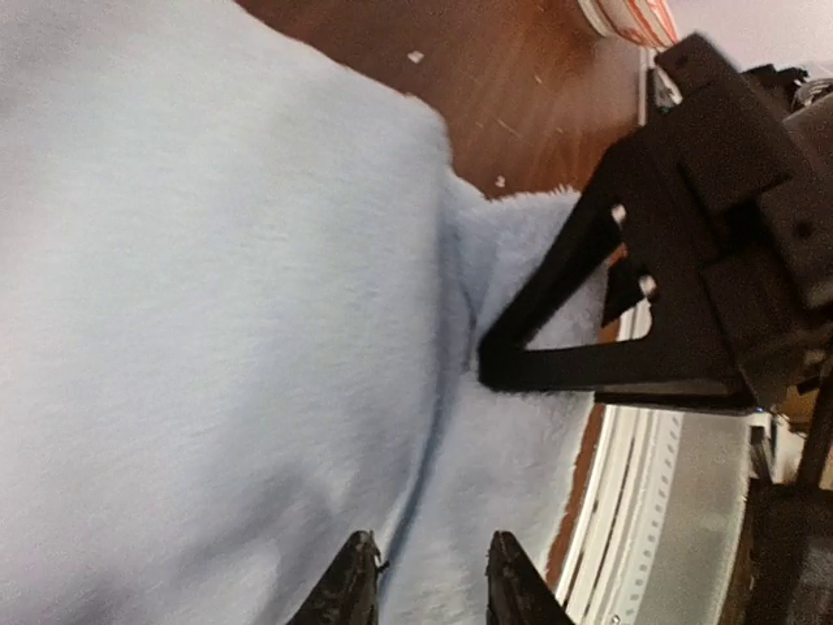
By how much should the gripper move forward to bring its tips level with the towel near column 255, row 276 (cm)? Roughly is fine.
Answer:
4 centimetres
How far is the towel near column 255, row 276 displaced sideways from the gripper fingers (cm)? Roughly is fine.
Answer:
5 centimetres left
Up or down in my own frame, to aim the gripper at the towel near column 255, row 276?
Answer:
up
